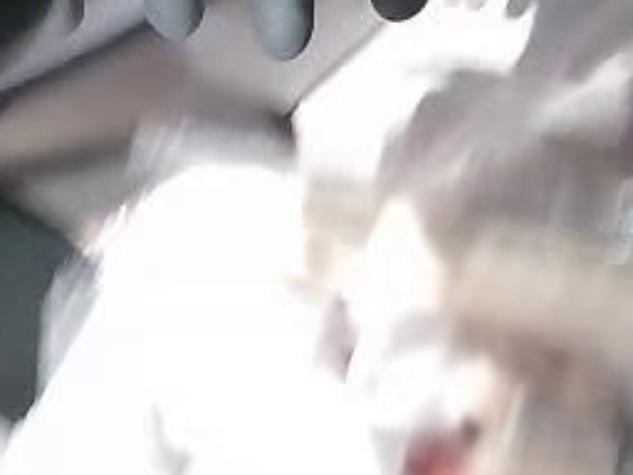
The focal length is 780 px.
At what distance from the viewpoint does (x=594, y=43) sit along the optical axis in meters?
0.297

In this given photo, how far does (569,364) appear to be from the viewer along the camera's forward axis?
0.825ft

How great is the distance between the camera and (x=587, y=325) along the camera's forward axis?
242mm

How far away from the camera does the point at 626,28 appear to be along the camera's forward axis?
0.948ft

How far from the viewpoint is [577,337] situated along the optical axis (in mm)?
247
